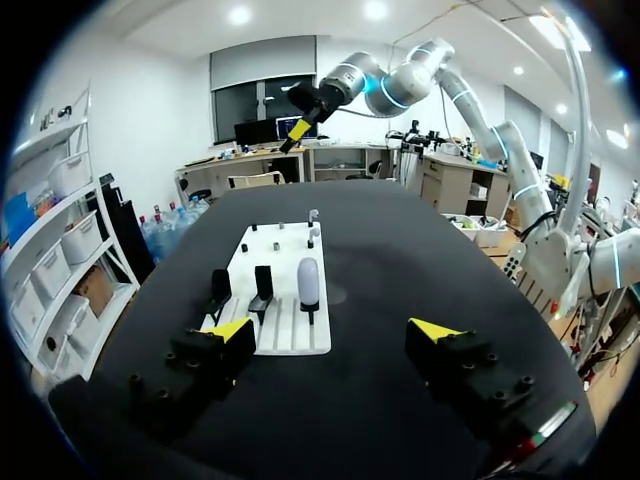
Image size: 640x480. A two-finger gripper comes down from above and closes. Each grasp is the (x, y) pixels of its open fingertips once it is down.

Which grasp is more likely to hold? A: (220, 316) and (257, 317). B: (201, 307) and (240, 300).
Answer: B

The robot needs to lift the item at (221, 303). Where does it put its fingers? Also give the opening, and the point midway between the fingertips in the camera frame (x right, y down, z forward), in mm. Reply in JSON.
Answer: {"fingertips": [[202, 299], [242, 298]], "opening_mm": 62, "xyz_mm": [-141, 72, 242]}

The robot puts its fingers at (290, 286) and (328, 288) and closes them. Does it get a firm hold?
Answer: Yes

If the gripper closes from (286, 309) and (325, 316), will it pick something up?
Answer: No

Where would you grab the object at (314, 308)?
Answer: [[289, 291], [329, 291]]

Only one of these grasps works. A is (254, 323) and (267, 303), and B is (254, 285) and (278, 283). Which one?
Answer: B

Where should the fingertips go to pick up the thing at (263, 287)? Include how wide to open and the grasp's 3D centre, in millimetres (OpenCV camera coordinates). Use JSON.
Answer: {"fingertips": [[257, 325], [273, 280]], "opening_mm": 78, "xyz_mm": [-78, 70, 245]}

